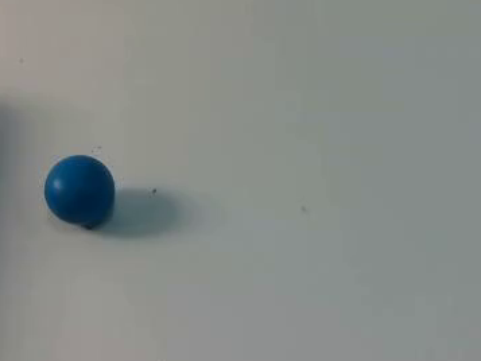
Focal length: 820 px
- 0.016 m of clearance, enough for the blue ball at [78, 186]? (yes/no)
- No
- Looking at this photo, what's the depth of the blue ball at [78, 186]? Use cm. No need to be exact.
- 49 cm
